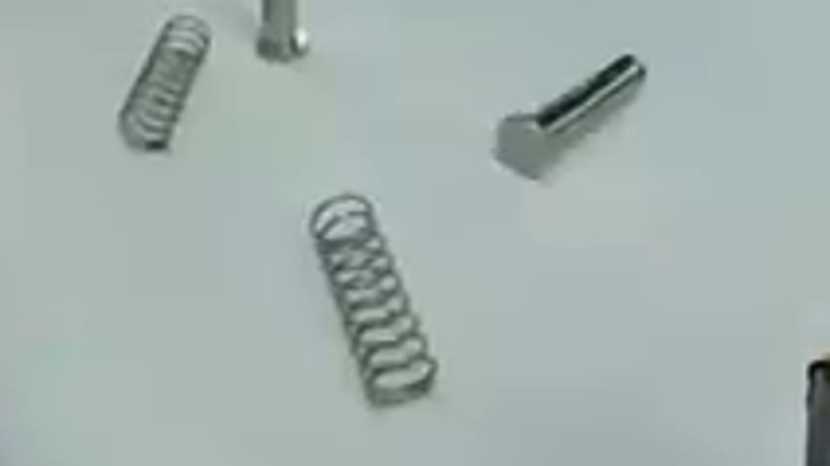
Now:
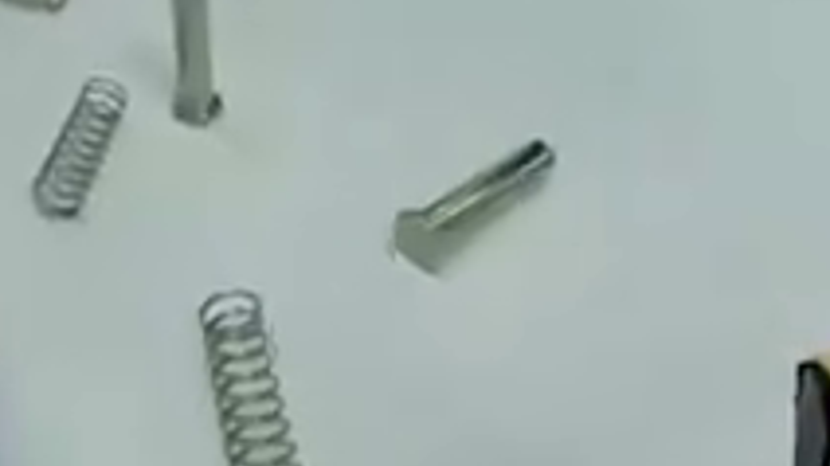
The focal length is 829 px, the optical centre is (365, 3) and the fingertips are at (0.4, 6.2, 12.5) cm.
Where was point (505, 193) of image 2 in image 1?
[599, 104]
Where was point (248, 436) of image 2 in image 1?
[372, 339]
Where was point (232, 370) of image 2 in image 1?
[348, 276]
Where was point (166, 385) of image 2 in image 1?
[272, 299]
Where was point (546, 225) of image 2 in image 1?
[637, 138]
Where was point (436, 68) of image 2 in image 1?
[512, 2]
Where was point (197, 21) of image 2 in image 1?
out of view
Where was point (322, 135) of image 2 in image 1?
[410, 62]
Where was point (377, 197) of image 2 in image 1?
[475, 110]
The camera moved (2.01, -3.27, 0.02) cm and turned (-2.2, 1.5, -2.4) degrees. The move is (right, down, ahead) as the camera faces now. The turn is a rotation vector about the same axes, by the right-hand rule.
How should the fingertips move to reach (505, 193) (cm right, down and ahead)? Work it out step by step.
In image 1: (599, 104)
Lens distortion: small
Corrected for the turn = (599, 104) rotated by (2.2, -1.5, 2.4) degrees = (571, 80)
Disparity in y = 80 - 193 = -113 px
Pixels from centre = 80 - 3 = 77 px
Depth = (focal length * move down - pixels from centre * move ahead) / disparity = (829 * (-3.27) - 77 * 0.02) / (-113) = (-2710.83 - 1.54) / (-113) = -2712.37 / (-113) = 24.0 cm
Right of the camera ≈ 4.2 cm
Down from the camera ≈ 5.7 cm
Offset = (right, down, depth) - fingertips = (4.2, 5.7, 24.0) - (0.4, 6.2, 12.5) = (3.8, -0.5, 11.5) cm
Between the fingers? no
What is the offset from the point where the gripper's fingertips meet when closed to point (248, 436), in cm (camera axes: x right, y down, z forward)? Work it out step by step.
In image 1: (372, 339)
Lens distortion: too large to triangulate
Estimated depth ≈ 17.2 cm
Right of the camera ≈ -2.7 cm
Down from the camera ≈ 10.0 cm
Offset = (right, down, depth) - fingertips = (-2.7, 10.0, 17.2) - (0.4, 6.2, 12.5) = (-3.1, 3.8, 4.7) cm
Between the fingers? no
